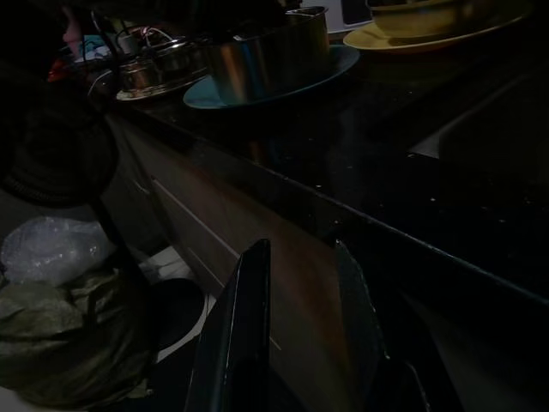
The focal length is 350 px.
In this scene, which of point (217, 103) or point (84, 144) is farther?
point (84, 144)

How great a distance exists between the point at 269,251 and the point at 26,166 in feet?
3.085

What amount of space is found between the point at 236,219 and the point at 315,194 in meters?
0.273

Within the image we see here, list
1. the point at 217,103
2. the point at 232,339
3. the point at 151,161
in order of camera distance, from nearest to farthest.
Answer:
the point at 232,339, the point at 217,103, the point at 151,161

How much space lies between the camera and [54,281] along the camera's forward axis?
98.1cm

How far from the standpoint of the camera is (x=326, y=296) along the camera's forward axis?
34.1cm

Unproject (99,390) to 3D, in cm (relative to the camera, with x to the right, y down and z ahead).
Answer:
(-48.7, 53.0, 95.8)

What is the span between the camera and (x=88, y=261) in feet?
3.337

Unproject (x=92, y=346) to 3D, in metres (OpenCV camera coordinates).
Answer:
(-0.499, 0.401, 0.946)

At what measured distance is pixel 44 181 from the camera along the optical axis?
849 millimetres

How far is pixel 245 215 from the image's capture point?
427mm

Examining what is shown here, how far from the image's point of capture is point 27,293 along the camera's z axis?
37.22 inches

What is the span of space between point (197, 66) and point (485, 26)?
1.334 ft

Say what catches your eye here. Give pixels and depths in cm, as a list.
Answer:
- bag (59, 291): 96.0 cm

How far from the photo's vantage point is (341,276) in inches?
3.87

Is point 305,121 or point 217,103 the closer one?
point 305,121

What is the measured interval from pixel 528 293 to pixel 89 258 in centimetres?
110.7

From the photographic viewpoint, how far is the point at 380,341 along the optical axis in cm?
6.9
